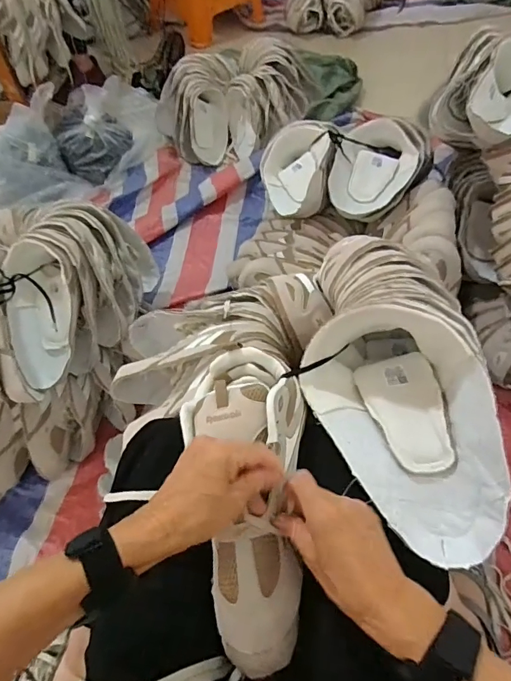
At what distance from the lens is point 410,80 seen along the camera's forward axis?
1410 millimetres

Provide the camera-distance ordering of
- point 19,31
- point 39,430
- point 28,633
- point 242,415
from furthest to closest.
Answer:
point 19,31 > point 39,430 > point 242,415 > point 28,633

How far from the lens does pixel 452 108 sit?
0.79m

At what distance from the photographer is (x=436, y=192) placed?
844mm

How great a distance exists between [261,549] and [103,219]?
2.231 feet

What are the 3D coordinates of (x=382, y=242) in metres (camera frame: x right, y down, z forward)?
(0.181, -0.141, 0.627)

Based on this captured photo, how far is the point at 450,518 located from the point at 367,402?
13.3cm

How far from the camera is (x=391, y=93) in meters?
1.43

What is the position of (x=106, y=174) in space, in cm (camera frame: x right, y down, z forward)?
(-41.9, -46.6, 122.9)

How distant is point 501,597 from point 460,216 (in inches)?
25.68

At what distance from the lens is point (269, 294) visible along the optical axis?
63.9 cm

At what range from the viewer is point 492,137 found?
2.228 ft

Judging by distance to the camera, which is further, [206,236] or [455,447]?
[206,236]

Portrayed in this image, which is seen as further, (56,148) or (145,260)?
(56,148)

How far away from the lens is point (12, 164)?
111.6 centimetres

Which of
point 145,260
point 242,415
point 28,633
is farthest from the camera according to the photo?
point 145,260

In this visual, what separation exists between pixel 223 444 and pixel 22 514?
0.62 metres

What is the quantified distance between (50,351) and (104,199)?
0.60 metres

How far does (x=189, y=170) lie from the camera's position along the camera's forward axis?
1250 mm

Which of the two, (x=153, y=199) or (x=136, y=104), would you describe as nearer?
(x=153, y=199)

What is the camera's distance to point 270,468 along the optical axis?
35.4 centimetres

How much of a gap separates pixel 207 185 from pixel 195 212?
0.248ft

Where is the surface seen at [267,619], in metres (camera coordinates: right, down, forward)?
(0.010, 0.222, 0.348)
